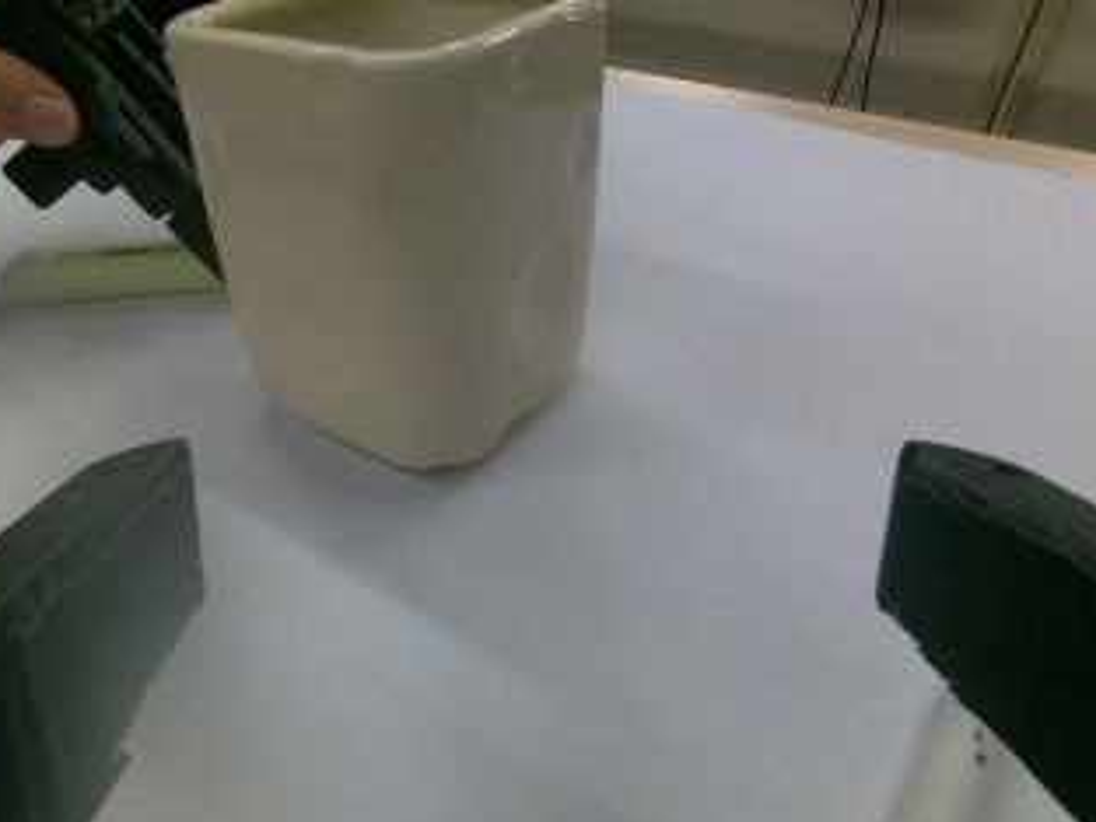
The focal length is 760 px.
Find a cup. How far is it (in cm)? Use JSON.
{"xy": [393, 117], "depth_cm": 13.9}
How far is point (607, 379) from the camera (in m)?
0.237
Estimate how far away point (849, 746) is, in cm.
14.5
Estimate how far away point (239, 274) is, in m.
0.189
